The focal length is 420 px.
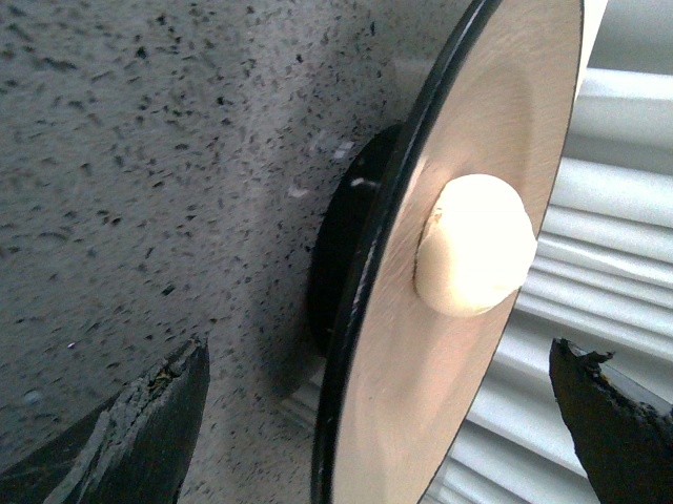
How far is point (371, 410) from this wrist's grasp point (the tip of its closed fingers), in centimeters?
7.3

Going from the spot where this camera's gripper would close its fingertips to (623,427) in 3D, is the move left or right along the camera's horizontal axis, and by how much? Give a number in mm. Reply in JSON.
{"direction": "right", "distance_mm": 45}

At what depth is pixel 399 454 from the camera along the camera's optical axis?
17.7 centimetres

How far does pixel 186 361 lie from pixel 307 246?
0.060 meters

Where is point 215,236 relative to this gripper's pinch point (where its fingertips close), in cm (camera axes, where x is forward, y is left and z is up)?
(0.3, 3.8, 2.8)

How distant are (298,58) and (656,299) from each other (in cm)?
54.3

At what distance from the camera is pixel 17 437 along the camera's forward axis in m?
0.077

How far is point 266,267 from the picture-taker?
0.406 ft

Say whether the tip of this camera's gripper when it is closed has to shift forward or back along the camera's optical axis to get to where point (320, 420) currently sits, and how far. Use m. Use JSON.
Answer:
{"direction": "back", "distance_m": 0.019}

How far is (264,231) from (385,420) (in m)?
0.102

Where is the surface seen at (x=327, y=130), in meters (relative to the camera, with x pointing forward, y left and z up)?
(0.130, 0.003, 0.039)

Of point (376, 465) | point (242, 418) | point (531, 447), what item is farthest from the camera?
point (531, 447)

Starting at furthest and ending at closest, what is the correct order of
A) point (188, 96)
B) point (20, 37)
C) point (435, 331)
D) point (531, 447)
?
1. point (531, 447)
2. point (435, 331)
3. point (188, 96)
4. point (20, 37)

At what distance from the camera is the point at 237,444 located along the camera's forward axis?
0.448ft

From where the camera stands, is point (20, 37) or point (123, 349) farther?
point (123, 349)

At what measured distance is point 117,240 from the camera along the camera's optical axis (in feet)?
0.270

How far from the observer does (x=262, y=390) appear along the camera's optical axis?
140 millimetres

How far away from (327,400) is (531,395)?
632mm

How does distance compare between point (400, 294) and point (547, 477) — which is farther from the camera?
point (547, 477)

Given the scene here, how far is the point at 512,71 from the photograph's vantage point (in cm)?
14.6

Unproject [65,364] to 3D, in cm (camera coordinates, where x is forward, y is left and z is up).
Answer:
(8.0, 5.3, -2.1)

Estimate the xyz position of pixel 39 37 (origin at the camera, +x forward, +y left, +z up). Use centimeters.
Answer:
(6.3, 4.5, 3.3)

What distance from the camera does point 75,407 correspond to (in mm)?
85

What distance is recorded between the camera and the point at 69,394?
83 mm

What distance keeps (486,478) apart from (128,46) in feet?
2.375

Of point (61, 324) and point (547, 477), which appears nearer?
point (61, 324)

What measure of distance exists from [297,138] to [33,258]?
0.072 metres
